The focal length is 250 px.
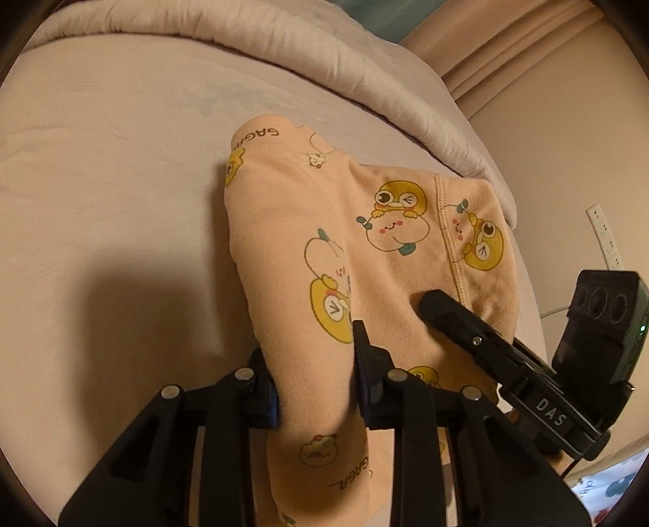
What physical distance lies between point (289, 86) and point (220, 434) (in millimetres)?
303

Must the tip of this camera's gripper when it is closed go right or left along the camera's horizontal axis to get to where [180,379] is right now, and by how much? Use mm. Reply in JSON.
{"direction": "left", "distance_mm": 59}

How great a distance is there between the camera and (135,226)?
0.089m

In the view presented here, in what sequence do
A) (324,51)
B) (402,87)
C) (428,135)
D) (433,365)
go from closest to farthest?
1. (433,365)
2. (324,51)
3. (402,87)
4. (428,135)

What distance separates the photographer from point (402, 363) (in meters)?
0.118

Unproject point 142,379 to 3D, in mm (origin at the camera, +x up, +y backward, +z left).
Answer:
(-45, -72, 73)

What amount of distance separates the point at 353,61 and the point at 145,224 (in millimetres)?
319

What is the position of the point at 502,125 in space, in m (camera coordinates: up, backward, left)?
(0.761, -0.932, -0.956)

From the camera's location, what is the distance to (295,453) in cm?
6.5

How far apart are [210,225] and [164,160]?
5.2 centimetres

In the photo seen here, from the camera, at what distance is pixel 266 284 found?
0.259 feet

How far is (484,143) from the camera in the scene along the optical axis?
1038 millimetres

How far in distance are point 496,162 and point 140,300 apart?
56.62 inches

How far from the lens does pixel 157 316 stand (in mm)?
86

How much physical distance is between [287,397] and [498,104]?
63.57 inches

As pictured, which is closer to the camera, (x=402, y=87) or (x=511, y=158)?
(x=402, y=87)

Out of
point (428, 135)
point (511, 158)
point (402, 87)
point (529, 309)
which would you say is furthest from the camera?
point (511, 158)

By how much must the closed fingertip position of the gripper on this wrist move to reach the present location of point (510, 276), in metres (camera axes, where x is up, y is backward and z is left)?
(0.027, -0.008, -0.129)

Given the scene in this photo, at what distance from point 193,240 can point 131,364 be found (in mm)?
63

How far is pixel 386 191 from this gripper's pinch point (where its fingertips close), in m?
0.095

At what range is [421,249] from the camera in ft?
0.480

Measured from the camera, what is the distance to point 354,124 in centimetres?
26.5

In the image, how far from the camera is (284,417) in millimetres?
68

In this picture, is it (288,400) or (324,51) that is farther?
(324,51)

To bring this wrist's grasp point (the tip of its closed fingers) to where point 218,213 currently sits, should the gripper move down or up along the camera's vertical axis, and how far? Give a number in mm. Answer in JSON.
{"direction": "up", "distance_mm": 62}

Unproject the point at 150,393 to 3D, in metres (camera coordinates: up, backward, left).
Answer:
(-0.051, -0.072, 0.070)

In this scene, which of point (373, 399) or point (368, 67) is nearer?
point (373, 399)
